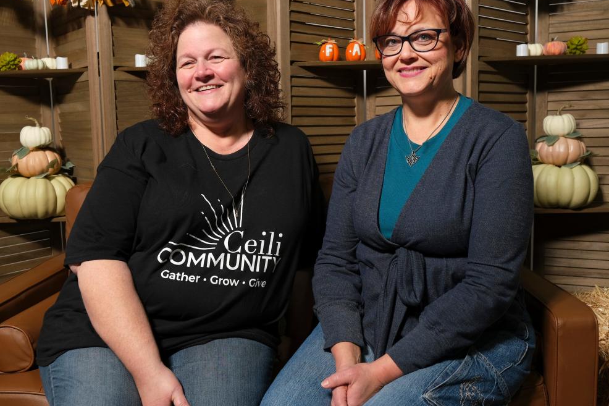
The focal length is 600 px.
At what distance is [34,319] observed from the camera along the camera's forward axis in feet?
5.31

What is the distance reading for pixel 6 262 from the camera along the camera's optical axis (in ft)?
9.79

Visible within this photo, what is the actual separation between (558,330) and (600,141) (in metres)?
1.53

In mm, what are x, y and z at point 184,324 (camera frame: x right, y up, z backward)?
(-287, -291, -1443)

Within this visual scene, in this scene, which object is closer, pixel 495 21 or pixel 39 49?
pixel 495 21

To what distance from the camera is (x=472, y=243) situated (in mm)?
1289

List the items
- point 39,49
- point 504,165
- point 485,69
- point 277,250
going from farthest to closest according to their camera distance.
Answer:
point 39,49 > point 485,69 > point 277,250 > point 504,165

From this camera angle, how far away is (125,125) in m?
2.82

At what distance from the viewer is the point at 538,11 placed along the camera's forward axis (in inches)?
105

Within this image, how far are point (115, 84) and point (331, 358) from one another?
1.89 m

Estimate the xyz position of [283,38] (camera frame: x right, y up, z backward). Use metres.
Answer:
(-0.09, 0.68, -2.47)

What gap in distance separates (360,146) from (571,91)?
5.37 ft

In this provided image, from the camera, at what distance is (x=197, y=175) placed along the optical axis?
1.50m

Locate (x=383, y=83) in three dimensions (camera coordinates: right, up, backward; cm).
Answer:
(36, 56, -275)

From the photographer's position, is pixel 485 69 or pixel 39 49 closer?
pixel 485 69

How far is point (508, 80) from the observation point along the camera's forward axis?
2643 millimetres

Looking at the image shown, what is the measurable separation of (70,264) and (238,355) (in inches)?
17.9

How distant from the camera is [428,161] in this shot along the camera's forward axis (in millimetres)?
1369

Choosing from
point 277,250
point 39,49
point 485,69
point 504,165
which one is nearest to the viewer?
point 504,165

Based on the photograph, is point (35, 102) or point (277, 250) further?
point (35, 102)

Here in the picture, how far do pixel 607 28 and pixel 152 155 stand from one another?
6.84ft

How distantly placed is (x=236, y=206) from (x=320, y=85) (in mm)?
1295

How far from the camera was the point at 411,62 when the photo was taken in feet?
4.46
